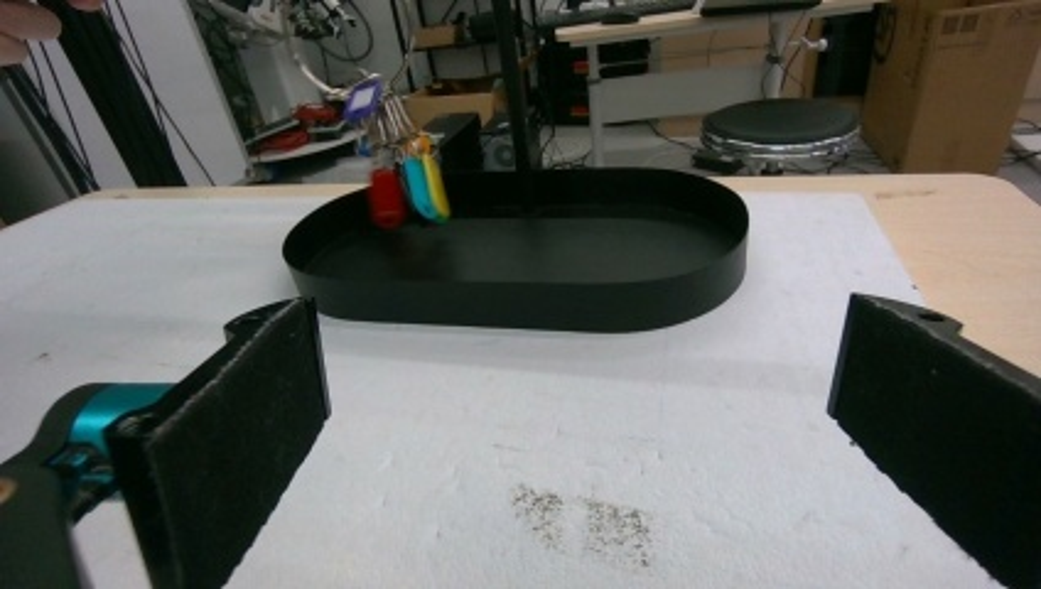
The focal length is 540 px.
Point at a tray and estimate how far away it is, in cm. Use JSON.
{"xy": [529, 288], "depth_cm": 27.2}
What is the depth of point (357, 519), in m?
0.200
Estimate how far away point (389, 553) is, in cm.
18.7
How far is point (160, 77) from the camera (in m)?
2.081
